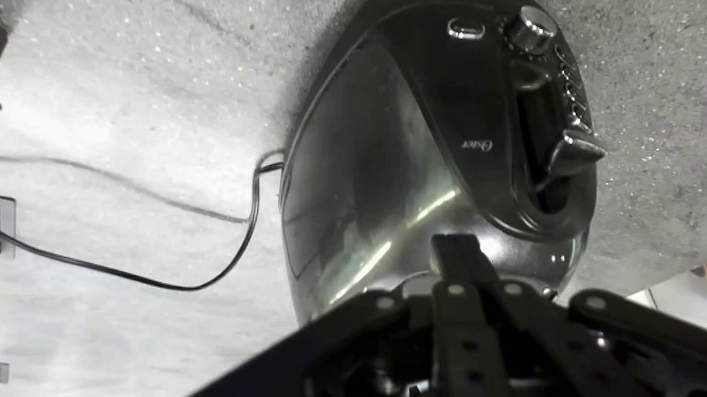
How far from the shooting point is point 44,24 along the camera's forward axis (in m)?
0.33

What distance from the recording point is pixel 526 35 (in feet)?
0.88

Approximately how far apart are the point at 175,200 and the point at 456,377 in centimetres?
45.3

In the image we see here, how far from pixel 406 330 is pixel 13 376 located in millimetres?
1081

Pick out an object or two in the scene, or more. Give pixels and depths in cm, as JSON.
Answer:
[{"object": "silver knob", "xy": [532, 30], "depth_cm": 26.6}, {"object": "lever", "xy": [574, 154], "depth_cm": 25.1}]

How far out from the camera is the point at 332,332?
4.26 inches

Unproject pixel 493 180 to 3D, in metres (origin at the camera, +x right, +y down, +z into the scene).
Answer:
(0.067, -0.008, 0.239)

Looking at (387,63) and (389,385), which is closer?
(389,385)

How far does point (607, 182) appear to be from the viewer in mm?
501

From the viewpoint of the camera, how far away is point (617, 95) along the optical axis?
0.40 m

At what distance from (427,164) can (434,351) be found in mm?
167

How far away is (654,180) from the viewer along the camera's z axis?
0.50m

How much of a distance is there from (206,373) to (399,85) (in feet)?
2.80

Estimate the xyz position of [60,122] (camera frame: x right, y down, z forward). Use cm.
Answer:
(-23.2, -6.0, 40.5)

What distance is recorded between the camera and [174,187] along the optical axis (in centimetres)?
48.0

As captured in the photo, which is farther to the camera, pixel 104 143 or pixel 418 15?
pixel 104 143

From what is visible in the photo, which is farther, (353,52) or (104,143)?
(104,143)

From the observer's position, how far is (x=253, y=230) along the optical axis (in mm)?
529
